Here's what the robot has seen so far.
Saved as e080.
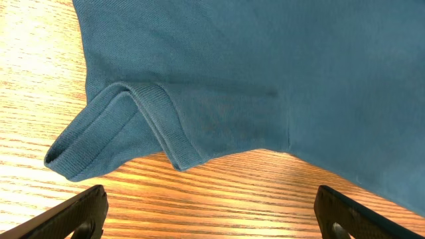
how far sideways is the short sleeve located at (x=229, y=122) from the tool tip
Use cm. Something like 1.5cm to the right.
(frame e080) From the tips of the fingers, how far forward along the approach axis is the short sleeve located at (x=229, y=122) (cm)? Approximately 10.0cm.
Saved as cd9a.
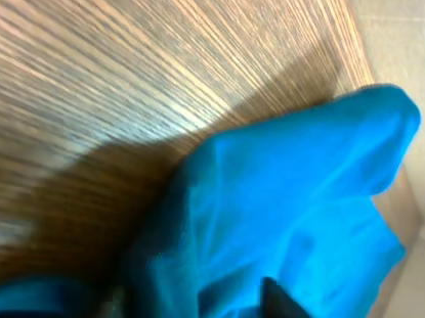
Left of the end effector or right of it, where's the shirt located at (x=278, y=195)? It's right for the shirt located at (x=278, y=195).
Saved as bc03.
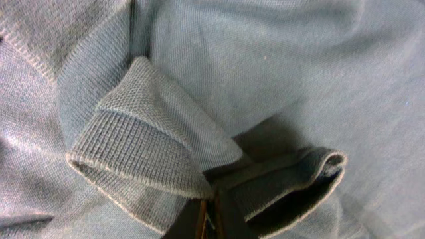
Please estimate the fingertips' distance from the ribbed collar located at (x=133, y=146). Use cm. I estimate 4.0cm.
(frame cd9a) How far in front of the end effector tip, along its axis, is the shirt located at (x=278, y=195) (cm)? About 6.8cm along the axis.
